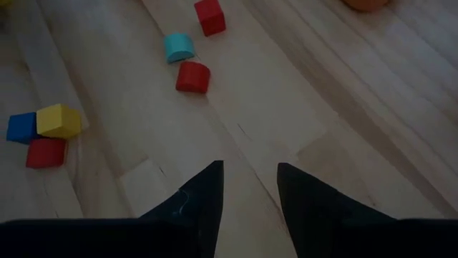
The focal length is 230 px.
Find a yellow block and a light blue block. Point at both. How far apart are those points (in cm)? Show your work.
Yellow block: at (58, 118), depth ≈ 26.0 cm
Light blue block: at (177, 41), depth ≈ 29.1 cm
Offset across the image ≈ 16.0 cm
Depth offset = 29.1 − 26.0 = 3.1 cm
Total distance = √(offset across the image² + depth offset²) = √(16.0² + 3.1²) = 16.3 cm
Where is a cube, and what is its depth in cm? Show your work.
Location: (21, 132)
Opposite edges: (19, 114), (23, 143)
Apparent size = √((23 − 19)² + (143 − 114)²) = 29 px
Actual size ≈ 3.5 cm
Distance = focal length × actual size ÷ apparent size = 230 × 3.5 ÷ 29 = 27.8 cm
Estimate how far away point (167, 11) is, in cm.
33.0
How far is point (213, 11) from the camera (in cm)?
28.4
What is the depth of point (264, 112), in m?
0.271
